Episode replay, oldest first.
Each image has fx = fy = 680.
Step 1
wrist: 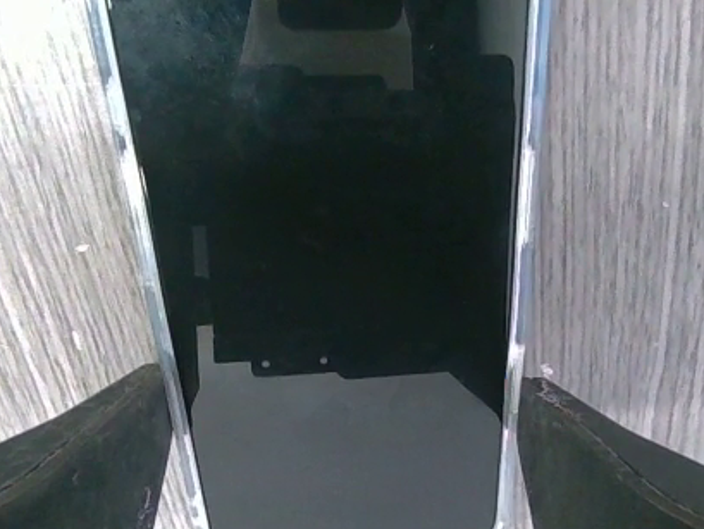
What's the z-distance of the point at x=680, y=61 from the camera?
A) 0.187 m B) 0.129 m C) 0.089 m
B) 0.129 m
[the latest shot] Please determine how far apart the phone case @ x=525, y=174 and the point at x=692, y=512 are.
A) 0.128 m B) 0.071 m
B) 0.071 m
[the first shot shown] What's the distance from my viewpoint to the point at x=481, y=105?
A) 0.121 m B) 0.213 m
A) 0.121 m
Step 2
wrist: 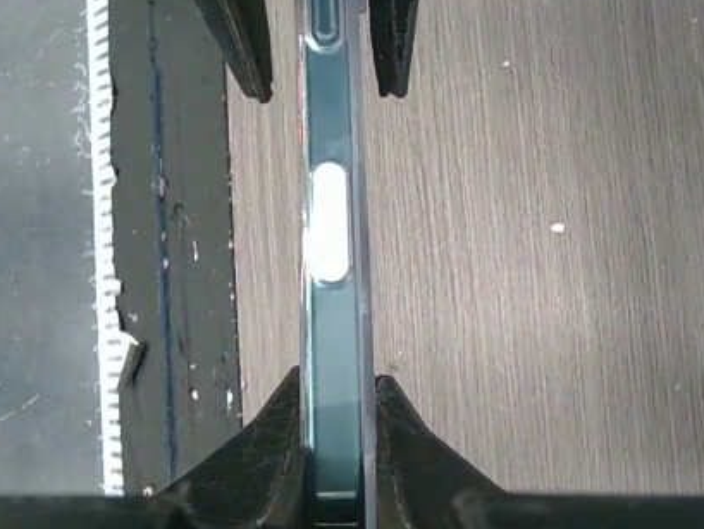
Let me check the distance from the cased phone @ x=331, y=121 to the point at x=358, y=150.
0.007 m
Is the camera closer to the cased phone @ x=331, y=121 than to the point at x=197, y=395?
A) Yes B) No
A) Yes
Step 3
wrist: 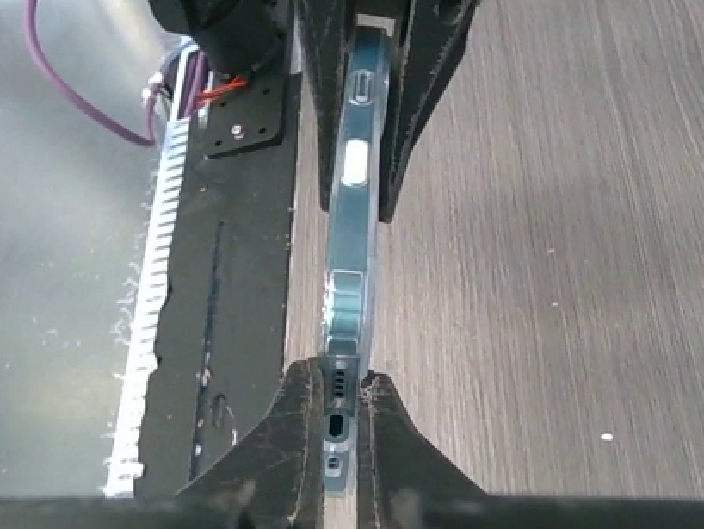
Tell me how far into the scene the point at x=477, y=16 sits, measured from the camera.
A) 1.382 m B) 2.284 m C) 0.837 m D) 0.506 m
D) 0.506 m
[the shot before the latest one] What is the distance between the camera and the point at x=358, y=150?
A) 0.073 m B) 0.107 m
B) 0.107 m
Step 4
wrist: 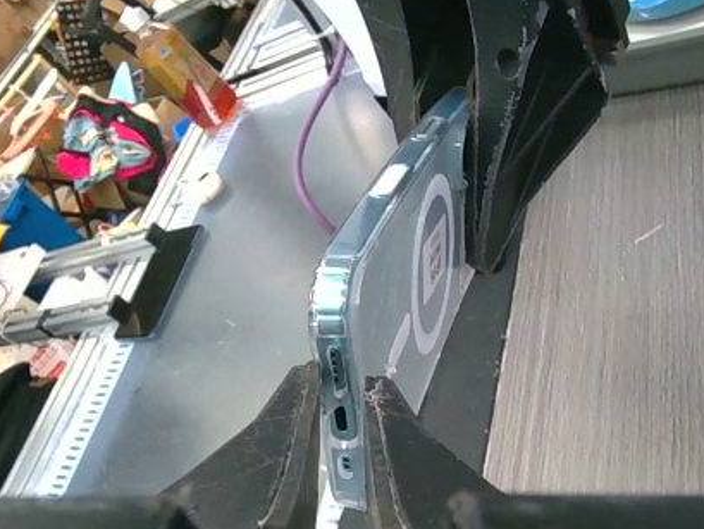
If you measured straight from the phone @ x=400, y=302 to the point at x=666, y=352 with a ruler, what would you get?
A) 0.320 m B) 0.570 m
A) 0.320 m
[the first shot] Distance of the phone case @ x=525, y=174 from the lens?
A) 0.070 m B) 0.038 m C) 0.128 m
C) 0.128 m
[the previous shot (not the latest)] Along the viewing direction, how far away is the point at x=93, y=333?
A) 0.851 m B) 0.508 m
B) 0.508 m
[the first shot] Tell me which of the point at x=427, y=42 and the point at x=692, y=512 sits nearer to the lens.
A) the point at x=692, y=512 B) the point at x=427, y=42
A) the point at x=692, y=512
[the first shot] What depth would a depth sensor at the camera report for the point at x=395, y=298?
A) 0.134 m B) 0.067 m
A) 0.134 m
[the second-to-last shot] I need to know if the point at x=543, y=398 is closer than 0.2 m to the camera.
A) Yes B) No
B) No
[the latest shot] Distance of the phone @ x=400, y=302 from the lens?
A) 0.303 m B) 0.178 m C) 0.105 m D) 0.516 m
B) 0.178 m
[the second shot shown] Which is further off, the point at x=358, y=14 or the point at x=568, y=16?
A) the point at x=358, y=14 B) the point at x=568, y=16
B) the point at x=568, y=16
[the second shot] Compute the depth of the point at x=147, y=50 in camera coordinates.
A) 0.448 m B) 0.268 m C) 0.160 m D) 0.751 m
A) 0.448 m
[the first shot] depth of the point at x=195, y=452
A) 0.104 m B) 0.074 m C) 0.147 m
C) 0.147 m
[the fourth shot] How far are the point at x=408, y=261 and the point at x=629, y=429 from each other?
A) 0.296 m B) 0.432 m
A) 0.296 m
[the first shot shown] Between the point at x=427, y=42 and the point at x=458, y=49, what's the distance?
0.006 m
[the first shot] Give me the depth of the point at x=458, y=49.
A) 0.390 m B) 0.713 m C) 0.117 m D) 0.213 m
C) 0.117 m
